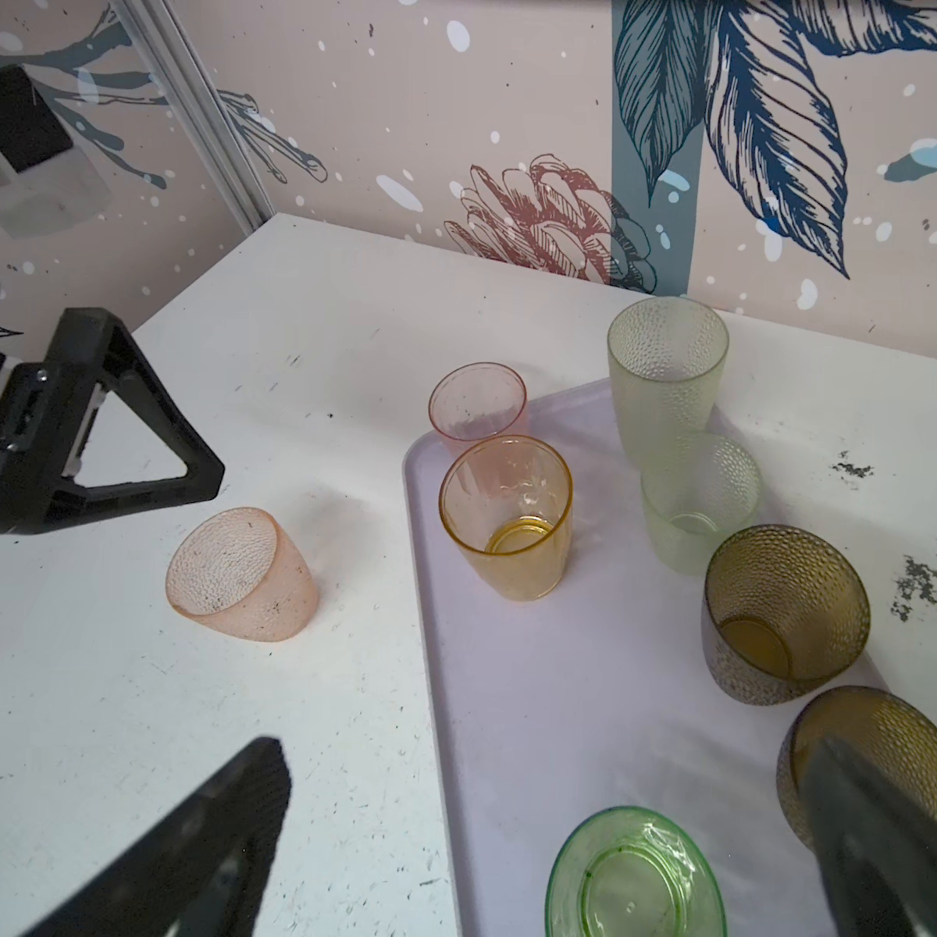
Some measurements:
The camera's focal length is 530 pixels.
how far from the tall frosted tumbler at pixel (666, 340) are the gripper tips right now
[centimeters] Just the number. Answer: 34
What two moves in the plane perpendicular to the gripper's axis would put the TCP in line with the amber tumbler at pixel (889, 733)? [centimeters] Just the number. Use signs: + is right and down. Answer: (17, 14)
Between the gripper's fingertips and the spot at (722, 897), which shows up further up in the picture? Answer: the gripper's fingertips
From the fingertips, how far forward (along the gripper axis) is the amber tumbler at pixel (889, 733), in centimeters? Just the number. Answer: 11
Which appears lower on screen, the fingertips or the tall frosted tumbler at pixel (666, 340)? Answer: the fingertips
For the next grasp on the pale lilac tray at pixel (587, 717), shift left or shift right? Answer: right
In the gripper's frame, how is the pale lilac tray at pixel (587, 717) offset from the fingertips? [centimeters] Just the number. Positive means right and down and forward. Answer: (3, 20, 17)
